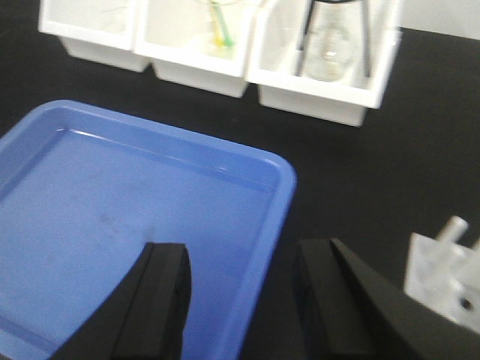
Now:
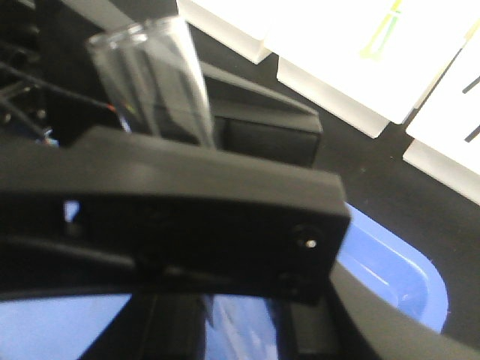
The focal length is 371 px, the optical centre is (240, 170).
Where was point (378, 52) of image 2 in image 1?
[225, 37]
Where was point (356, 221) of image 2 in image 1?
[225, 147]
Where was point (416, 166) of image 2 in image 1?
[273, 107]
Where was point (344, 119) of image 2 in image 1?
[214, 91]
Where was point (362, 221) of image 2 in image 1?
[229, 146]
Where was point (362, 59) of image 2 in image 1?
[219, 46]
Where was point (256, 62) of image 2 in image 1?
[139, 71]
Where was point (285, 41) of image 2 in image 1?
[148, 45]
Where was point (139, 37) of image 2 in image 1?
out of view
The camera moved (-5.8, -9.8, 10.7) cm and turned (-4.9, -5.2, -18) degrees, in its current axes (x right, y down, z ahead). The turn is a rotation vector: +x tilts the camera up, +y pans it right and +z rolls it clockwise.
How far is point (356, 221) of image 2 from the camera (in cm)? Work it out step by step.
Match in image 1: (225, 147)
Lens distortion: small
Corrected for the turn = (225, 147) rotated by (4.9, 5.2, 18) degrees = (271, 117)
Parallax in y = 117 - 221 = -104 px
Pixels from centre = 117 - 170 = -53 px
Depth = (focal length * move down - pixels from centre * move ahead) / parallax = (371 * (-9.8) - (-53) * 10.7) / (-104) = (-3635.8 - (-567.1)) / (-104) = -3068.7 / (-104) = 29.5 cm
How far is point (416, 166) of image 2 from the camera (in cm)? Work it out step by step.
Match in image 1: (273, 107)
Lens distortion: small
Corrected for the turn = (273, 107) rotated by (4.9, 5.2, 18) degrees = (331, 92)
Parallax in x = 331 - 416 = -85 px
Pixels from centre = 331 - 240 = 91 px
Depth = (focal length * move right - pixels from centre * move ahead) / parallax = (371 * (-5.8) - 91 * 10.7) / (-85) = (-2151.8 - 973.7) / (-85) = -3125.5 / (-85) = 36.8 cm
